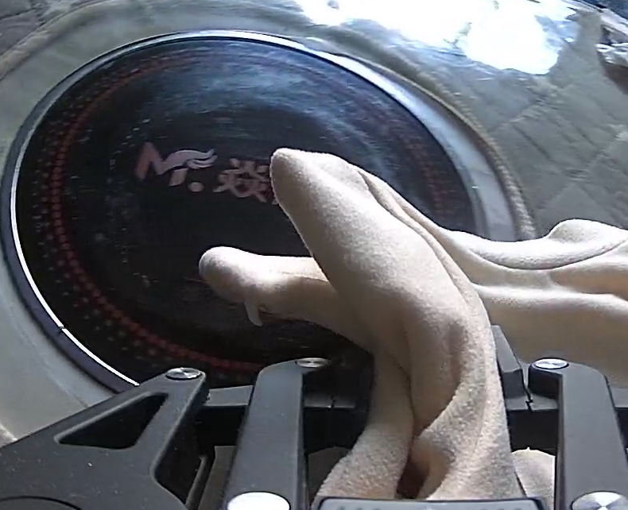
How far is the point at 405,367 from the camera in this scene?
11.7 cm

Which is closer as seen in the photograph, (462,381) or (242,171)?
(462,381)

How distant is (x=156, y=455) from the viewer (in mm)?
75

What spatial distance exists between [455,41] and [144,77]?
225 millimetres

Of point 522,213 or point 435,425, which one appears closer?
point 435,425

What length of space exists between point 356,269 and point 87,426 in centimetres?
6.5

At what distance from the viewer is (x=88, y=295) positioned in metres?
0.226

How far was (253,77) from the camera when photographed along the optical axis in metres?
0.326

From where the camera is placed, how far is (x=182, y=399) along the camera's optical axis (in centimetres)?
9.2

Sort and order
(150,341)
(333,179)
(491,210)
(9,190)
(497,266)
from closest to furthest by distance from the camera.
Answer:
(333,179) → (497,266) → (150,341) → (9,190) → (491,210)

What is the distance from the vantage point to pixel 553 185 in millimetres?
330

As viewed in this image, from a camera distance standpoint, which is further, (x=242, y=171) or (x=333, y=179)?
(x=242, y=171)

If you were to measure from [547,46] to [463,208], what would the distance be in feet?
0.750

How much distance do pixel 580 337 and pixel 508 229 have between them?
5.12 inches

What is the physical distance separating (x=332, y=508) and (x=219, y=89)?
280 millimetres

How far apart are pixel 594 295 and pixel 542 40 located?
1.100ft

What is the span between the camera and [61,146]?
26.4 centimetres

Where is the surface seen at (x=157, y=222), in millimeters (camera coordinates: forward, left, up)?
(254, 69, 13)

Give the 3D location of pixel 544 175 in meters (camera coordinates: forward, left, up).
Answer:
(0.333, -0.138, 0.047)

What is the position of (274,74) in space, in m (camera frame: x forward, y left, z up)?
(0.331, 0.025, 0.103)

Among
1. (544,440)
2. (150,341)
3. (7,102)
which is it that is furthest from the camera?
(7,102)

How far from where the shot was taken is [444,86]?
362 millimetres

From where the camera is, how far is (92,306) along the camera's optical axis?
0.734 feet
